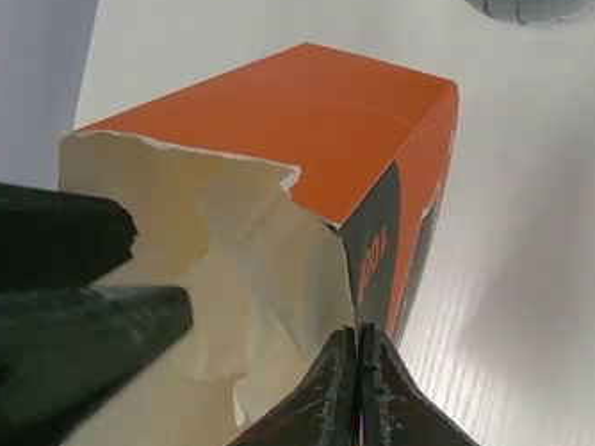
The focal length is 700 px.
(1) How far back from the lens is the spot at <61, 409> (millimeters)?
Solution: About 112 mm
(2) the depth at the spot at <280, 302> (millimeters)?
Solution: About 143 mm
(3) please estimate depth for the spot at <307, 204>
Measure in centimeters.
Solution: About 12 cm
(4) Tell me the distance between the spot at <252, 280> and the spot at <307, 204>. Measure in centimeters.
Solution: About 3 cm
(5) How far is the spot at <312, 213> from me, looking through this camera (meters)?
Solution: About 0.12 m
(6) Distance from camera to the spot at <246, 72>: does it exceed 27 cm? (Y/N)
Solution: N
